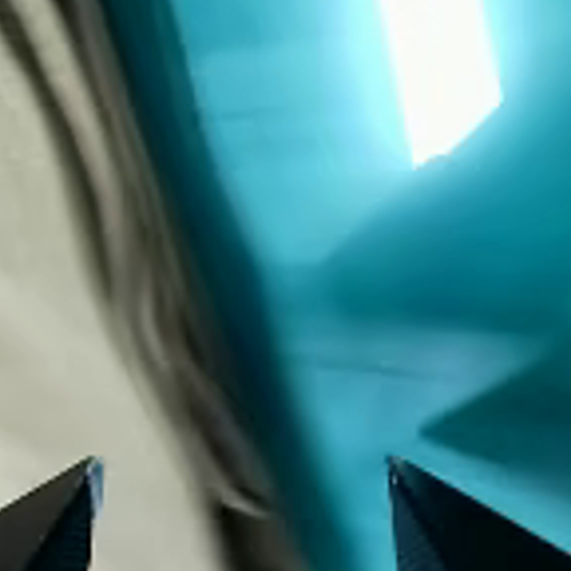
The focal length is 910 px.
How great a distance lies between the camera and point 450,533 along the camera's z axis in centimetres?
13.6

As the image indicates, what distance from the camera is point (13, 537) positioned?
12.4 cm

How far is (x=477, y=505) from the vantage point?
0.479 feet

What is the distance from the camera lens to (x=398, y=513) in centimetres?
16.6

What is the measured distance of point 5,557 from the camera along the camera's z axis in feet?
0.39

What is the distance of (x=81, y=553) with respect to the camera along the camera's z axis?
5.73 inches
